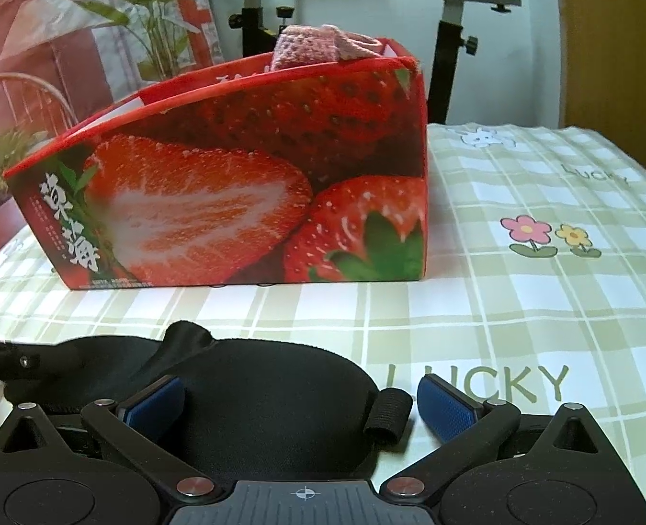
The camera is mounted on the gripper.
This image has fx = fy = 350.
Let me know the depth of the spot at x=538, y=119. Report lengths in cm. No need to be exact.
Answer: Around 90 centimeters
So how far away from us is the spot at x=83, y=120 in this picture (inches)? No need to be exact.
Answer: Around 23 inches
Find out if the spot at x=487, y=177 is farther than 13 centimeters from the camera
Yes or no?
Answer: Yes
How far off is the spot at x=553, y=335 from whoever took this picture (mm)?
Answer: Around 160 millimeters
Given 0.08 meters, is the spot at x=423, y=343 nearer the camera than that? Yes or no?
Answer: No
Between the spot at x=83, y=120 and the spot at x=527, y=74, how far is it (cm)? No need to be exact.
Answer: Around 125 centimeters
